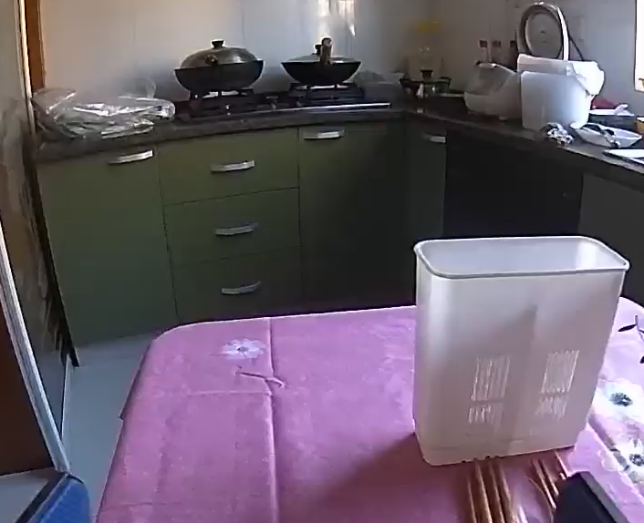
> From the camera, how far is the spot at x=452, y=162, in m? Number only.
1.751
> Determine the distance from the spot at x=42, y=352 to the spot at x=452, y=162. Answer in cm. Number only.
137.5
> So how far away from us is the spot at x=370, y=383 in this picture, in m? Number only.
0.508
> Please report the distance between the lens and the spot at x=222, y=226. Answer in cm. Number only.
191.1
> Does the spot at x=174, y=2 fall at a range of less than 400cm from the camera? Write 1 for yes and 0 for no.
1
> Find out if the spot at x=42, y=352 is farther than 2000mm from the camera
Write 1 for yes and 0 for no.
0
